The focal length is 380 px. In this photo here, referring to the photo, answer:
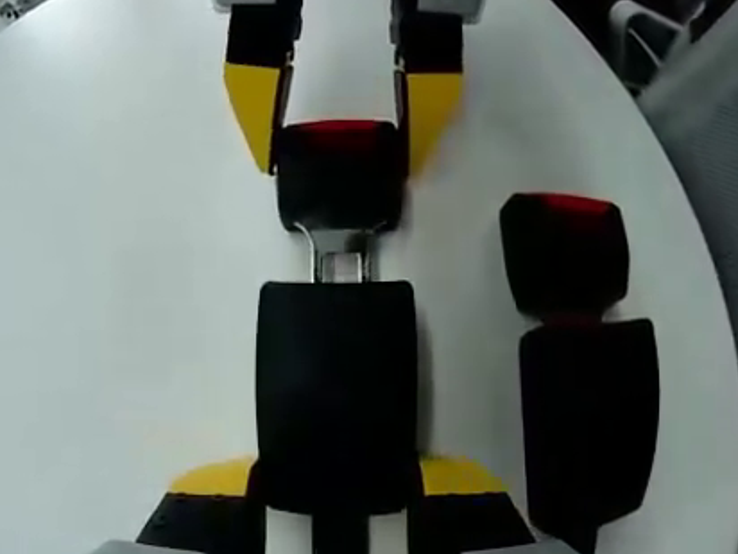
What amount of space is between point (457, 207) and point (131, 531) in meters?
0.202

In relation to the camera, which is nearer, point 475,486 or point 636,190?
point 475,486

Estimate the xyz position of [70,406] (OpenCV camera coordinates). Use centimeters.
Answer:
(-13.4, 6.1, 12.7)

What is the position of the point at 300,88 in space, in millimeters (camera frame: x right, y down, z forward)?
(-37, -105, 191)

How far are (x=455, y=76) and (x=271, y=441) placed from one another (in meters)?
0.136

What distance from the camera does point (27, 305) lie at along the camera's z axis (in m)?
0.143

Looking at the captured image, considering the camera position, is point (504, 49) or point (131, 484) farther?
point (504, 49)

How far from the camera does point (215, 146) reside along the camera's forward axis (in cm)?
17.7

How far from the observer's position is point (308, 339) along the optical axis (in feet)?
0.346

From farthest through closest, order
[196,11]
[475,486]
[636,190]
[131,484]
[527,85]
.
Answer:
[196,11]
[527,85]
[636,190]
[131,484]
[475,486]

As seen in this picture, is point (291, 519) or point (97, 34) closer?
point (291, 519)

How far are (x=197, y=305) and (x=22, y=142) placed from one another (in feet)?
0.762

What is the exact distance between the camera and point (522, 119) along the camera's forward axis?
0.187m

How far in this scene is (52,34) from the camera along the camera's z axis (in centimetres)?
26.0

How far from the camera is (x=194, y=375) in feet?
0.445

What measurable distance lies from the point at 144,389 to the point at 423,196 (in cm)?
14.7

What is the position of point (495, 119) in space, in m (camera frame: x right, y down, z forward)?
(0.070, -0.084, 0.185)

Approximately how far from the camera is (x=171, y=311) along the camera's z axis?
0.145 meters

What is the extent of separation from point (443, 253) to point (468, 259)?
0.011 meters

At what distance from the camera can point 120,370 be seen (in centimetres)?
13.5

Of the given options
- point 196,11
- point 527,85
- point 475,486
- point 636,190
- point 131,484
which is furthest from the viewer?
point 196,11

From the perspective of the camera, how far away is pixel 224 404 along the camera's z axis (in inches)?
5.20

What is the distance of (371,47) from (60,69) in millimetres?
289
